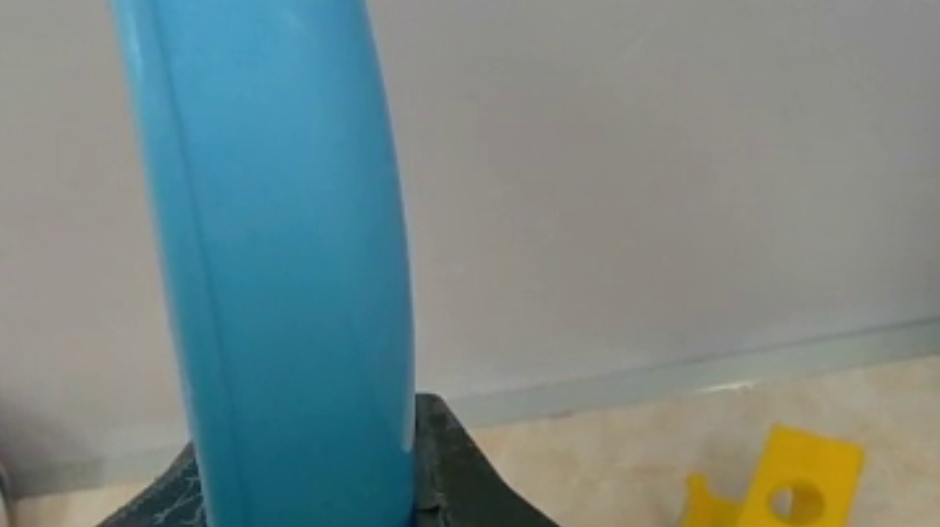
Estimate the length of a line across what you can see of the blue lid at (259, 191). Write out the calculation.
Physical size: about 1.9 cm
Endpoints: (156, 211), (392, 166)
Apparent size = sqrt((392 - 156)^2 + (211 - 166)^2) = 240 px
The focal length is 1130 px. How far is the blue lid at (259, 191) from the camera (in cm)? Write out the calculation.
Distance = focal length * physical size / apparent size = 1130 * 1.9 / 240 = 8.9 cm
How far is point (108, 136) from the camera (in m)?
0.522
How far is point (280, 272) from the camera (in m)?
0.087
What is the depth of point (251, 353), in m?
0.088
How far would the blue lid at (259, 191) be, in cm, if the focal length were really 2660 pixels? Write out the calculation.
Distance = focal length * physical size / apparent size = 2660 * 1.9 / 240 = 21.1 cm
